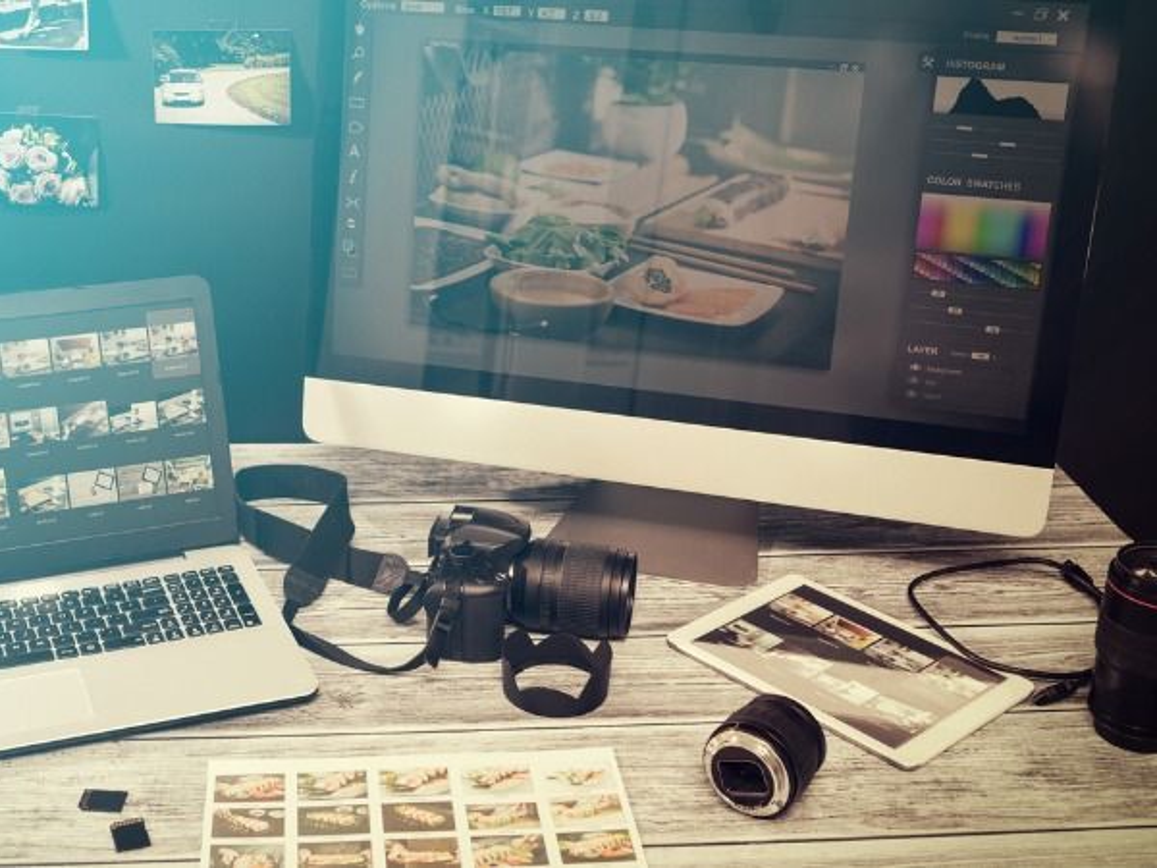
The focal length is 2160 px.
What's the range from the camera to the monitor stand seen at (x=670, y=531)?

Roughly 185.0 cm from the viewpoint.

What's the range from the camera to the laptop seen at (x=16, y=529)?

Roughly 175.9 cm from the viewpoint.

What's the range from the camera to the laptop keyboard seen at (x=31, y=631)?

Roughly 169.0 cm from the viewpoint.

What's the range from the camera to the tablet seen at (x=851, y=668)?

Roughly 167.2 cm from the viewpoint.

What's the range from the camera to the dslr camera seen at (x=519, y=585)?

Roughly 169.8 cm from the viewpoint.

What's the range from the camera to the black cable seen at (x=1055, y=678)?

Roughly 165.5 cm from the viewpoint.

